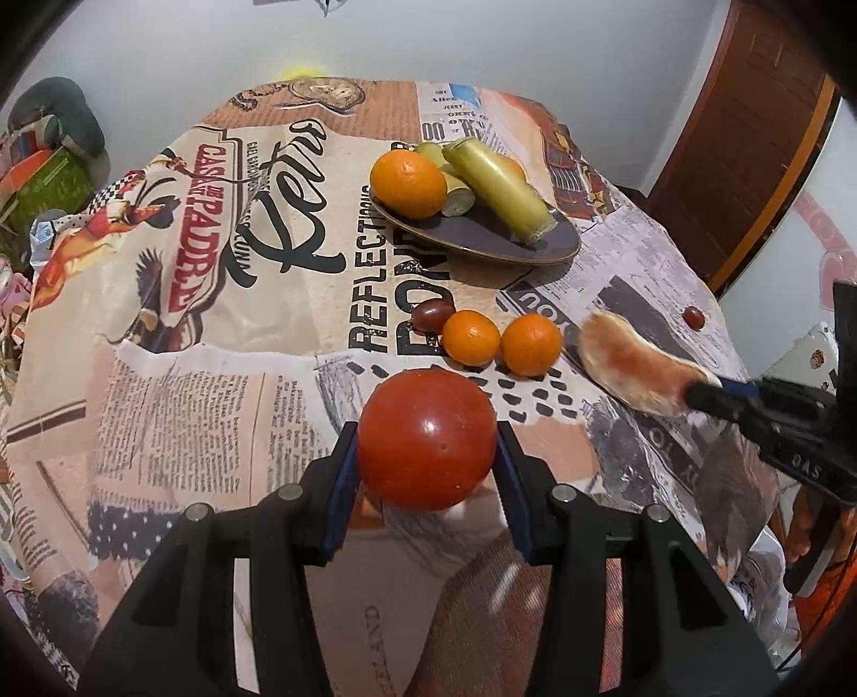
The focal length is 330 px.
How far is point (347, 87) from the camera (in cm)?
41.0
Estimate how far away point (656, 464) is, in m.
0.169
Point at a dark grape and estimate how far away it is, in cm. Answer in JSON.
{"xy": [431, 315], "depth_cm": 19.2}
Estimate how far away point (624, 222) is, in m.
0.343
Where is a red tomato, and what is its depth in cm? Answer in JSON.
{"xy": [427, 438], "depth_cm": 8.9}
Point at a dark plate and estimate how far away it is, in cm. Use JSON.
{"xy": [482, 239], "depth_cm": 26.0}
